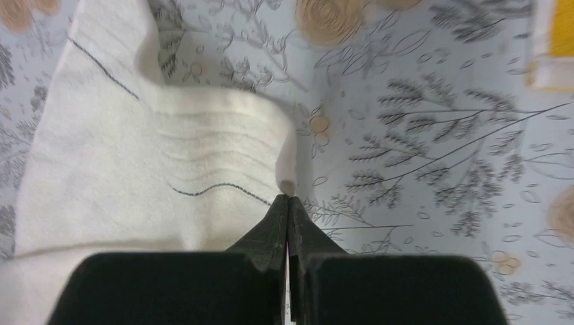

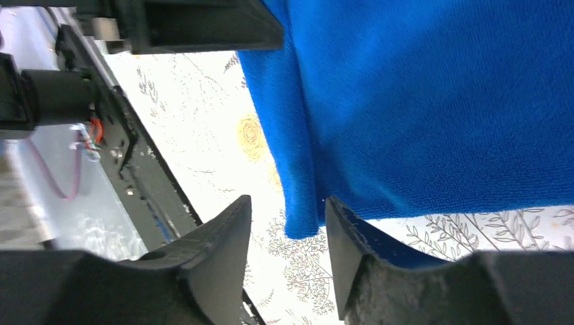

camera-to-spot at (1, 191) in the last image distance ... 67 inches
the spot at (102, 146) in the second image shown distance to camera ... 15 inches
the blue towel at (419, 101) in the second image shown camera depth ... 5 inches
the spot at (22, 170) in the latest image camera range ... 27 inches
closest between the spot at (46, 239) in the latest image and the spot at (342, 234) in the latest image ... the spot at (342, 234) in the latest image
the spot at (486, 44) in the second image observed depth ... 5 inches
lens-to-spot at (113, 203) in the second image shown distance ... 16 inches
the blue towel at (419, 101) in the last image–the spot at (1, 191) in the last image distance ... 93 inches
